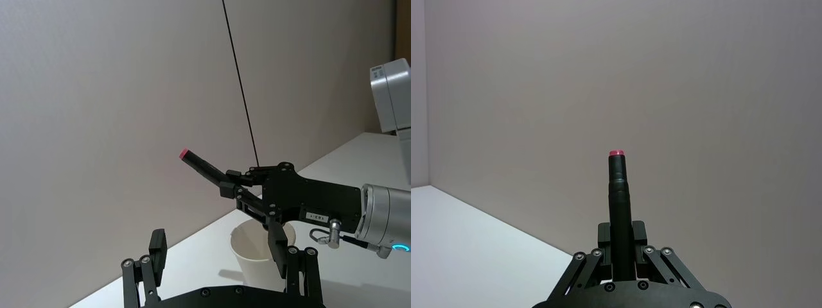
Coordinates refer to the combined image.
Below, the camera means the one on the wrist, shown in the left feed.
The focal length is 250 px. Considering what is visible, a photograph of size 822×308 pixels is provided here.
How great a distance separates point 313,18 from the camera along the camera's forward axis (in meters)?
0.605

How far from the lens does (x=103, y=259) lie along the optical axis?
460 millimetres

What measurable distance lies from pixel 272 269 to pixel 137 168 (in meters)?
0.287

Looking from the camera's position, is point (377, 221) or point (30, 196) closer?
point (377, 221)

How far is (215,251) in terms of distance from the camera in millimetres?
481

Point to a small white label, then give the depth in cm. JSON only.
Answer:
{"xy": [320, 218], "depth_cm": 23.5}

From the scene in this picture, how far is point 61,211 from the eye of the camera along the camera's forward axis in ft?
1.359

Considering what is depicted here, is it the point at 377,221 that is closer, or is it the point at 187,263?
the point at 377,221

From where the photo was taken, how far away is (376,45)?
0.737m

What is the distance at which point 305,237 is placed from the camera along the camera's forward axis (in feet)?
1.491

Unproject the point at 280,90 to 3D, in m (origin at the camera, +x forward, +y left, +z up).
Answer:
(0.596, -0.176, 0.140)

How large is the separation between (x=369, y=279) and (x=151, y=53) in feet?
1.620

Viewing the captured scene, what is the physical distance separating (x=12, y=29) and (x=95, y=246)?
14.26 inches

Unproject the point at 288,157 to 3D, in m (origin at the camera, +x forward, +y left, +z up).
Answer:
(0.645, -0.208, -0.019)

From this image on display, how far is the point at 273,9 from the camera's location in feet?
1.792

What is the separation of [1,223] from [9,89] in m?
0.199

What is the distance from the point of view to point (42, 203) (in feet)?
1.307

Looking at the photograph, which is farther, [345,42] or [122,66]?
[345,42]
